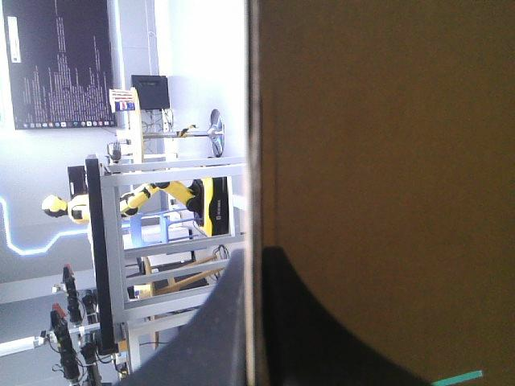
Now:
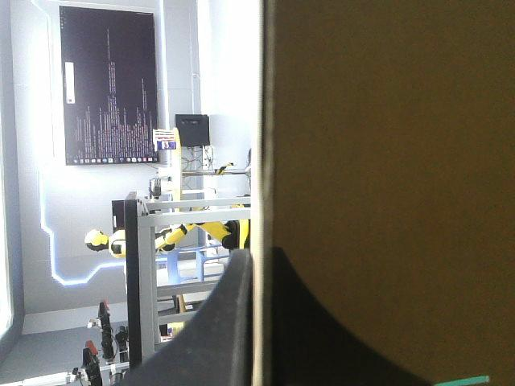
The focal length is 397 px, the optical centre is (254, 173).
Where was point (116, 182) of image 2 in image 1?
[71, 148]
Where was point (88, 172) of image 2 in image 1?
[39, 137]
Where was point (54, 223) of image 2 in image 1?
[6, 192]
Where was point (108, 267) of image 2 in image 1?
[68, 234]
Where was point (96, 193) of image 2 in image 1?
[50, 159]
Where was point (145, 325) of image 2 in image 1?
[113, 285]
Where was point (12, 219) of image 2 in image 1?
out of view
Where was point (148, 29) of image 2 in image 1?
out of view
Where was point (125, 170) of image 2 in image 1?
[80, 135]
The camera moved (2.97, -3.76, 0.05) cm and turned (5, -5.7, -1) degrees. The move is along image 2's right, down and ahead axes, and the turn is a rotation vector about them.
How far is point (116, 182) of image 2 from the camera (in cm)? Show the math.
Same point in image 1: (71, 148)
Lens distortion: small
Without the rotation = (71, 148) rotated by (-5, 5.7, 1) degrees = (117, 180)
Disparity in y = 180 − 182 = -2 px, too small to triangulate
Estimated depth ≈ 576.9 cm
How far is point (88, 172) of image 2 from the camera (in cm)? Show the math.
Same point in image 1: (39, 137)
Lens distortion: small
Without the rotation = (39, 137) rotated by (-5, 5.7, 1) degrees = (89, 169)
Disparity in y = 169 − 172 = -3 px, too small to triangulate
Estimated depth ≈ 567.4 cm
